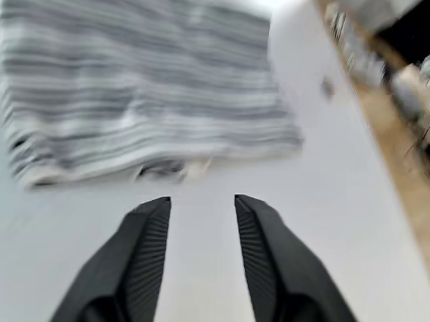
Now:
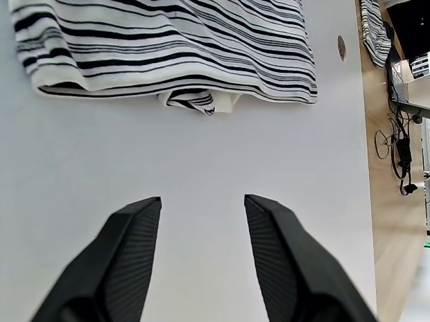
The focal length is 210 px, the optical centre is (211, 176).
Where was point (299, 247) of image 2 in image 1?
on the gripper
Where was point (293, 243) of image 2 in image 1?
on the gripper
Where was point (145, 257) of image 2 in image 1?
on the gripper
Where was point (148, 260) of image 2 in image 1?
on the gripper
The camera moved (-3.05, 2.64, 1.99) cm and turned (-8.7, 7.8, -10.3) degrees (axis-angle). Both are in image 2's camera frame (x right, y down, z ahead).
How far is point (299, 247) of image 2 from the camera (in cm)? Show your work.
Same point in image 1: it moves with the camera, so can't triangulate
Depth ≈ 6.1 cm
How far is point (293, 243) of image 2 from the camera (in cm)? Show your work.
Same point in image 1: it moves with the camera, so can't triangulate
Depth ≈ 6.2 cm
